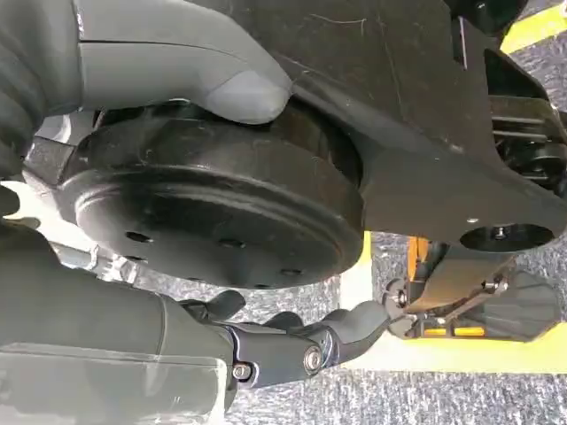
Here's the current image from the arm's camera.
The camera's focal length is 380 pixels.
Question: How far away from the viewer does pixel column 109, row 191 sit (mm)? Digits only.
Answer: 117

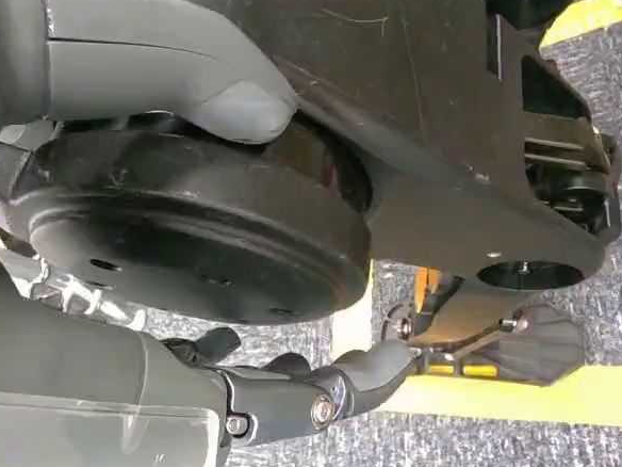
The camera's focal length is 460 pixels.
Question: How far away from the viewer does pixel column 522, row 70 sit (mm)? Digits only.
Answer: 209

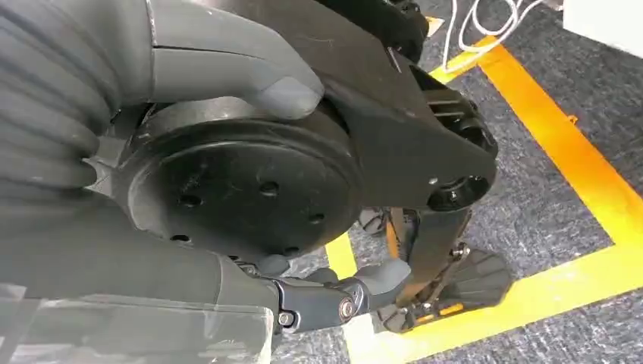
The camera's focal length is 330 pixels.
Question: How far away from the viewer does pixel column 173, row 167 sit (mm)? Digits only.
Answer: 124

